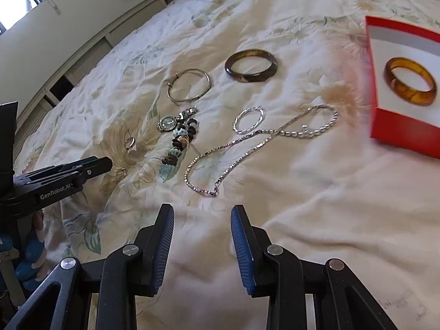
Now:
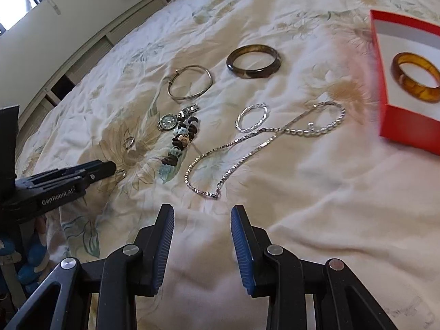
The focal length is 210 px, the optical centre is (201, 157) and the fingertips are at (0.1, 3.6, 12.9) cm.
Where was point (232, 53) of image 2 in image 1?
[230, 58]
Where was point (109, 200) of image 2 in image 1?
[110, 199]
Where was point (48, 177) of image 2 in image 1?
[45, 173]
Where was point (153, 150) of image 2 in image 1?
[153, 151]
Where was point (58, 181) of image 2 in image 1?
[55, 176]
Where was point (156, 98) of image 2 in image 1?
[156, 100]
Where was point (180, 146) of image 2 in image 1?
[179, 146]
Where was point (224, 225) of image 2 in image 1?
[222, 221]
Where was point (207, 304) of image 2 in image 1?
[206, 296]
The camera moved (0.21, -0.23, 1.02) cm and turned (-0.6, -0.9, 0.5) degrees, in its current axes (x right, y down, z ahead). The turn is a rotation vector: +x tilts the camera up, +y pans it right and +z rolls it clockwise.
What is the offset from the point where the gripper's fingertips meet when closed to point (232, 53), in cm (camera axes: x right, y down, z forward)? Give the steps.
Same point in image 1: (230, 58)
Lens distortion: too large to triangulate
Depth ≈ 28.1 cm
Right of the camera ≈ 4.6 cm
Down from the camera ≈ -15.2 cm
Offset = (right, down, depth) − fingertips = (4.6, -15.2, 28.1) − (0.1, 3.6, 12.9) = (4.5, -18.8, 15.2) cm
Between the fingers? no
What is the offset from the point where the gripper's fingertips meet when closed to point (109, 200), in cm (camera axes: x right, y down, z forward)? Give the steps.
Same point in image 1: (110, 199)
Lens distortion: small
Corrected for the turn = (110, 199) rotated by (0.6, 0.9, -0.5) degrees = (114, 197)
Shift in x = 114 − 109 = 5 px, too small to triangulate
Depth ≈ 23.7 cm
Right of the camera ≈ -11.3 cm
Down from the camera ≈ 5.4 cm
Offset = (right, down, depth) − fingertips = (-11.3, 5.4, 23.7) − (0.1, 3.6, 12.9) = (-11.4, 1.8, 10.8) cm
Between the fingers? no
